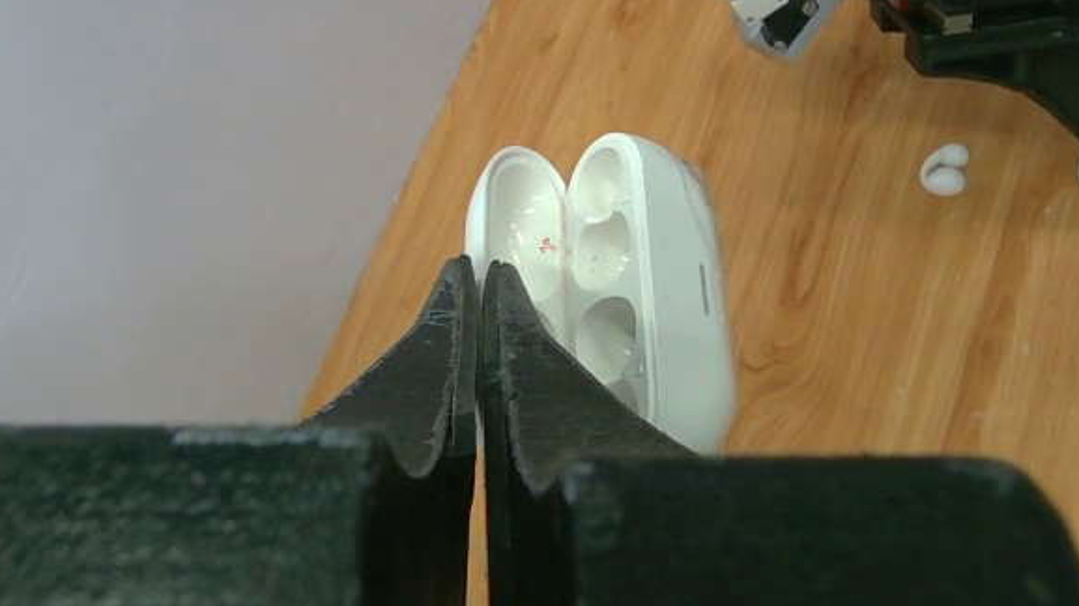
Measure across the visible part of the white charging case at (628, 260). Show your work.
Physical span: about 5.7 cm
Edge pixels: (502, 152), (730, 348)
Apparent span = sqrt((730 - 502)^2 + (348 - 152)^2) = 301 px
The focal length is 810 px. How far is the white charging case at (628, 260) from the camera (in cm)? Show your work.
Depth = focal length * physical span / apparent span = 810 * 5.7 / 301 = 15.3 cm
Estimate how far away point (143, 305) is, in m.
0.542
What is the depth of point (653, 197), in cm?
14.9
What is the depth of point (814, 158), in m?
0.466
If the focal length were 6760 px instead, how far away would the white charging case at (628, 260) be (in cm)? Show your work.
Depth = focal length * physical span / apparent span = 6760 * 5.7 / 301 = 128.0 cm
